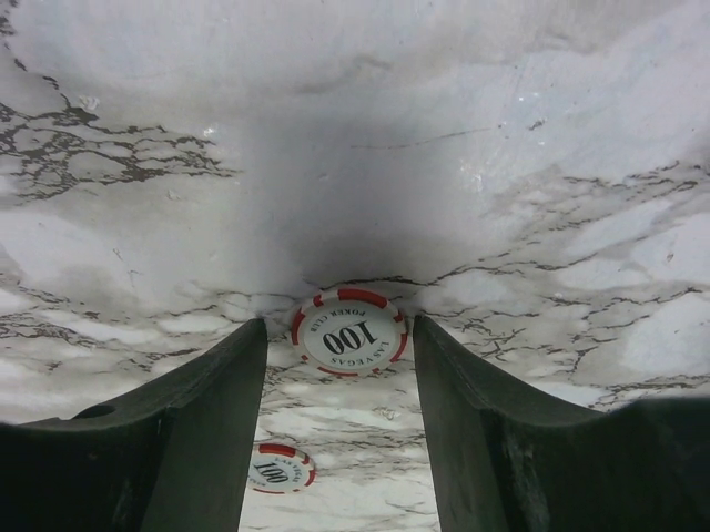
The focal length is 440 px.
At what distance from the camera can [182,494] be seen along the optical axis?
7.7 cm

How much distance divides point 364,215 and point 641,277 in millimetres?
92

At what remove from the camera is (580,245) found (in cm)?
13.1

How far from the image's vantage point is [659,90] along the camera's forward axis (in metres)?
0.10

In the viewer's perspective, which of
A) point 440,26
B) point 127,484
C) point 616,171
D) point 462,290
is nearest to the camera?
point 127,484

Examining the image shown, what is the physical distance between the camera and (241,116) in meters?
0.11

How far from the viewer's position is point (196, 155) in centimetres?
11.5

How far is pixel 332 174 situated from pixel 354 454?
0.455 feet

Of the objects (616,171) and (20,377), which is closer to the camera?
(616,171)

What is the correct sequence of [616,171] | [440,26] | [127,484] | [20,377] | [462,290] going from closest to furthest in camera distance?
1. [127,484]
2. [440,26]
3. [616,171]
4. [462,290]
5. [20,377]

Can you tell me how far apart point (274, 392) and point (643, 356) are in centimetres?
14.1

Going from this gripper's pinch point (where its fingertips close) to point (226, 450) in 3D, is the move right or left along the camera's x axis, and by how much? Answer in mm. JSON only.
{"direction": "left", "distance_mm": 25}

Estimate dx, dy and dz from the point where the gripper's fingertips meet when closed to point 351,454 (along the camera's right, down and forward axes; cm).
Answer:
(0.3, 6.6, 5.1)

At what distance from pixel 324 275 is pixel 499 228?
55 mm

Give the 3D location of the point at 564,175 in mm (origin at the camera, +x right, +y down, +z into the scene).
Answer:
(56, -25, 117)

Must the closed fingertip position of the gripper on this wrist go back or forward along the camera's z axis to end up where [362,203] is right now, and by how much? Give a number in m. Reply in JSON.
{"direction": "back", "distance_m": 0.026}

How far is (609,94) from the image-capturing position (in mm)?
105

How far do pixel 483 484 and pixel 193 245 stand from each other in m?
0.10

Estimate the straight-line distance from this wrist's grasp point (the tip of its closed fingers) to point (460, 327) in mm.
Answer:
42

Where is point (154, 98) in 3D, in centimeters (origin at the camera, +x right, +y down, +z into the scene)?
(-5.0, -4.2, 10.6)

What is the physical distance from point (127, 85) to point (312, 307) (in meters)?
0.08

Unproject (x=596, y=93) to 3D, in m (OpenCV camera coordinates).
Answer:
(0.058, -0.042, 0.104)

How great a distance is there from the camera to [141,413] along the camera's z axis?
71 mm

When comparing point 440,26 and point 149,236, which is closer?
point 440,26

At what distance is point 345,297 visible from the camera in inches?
5.60

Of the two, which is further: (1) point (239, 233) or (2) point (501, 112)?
(1) point (239, 233)

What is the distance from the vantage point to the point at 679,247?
5.15 inches
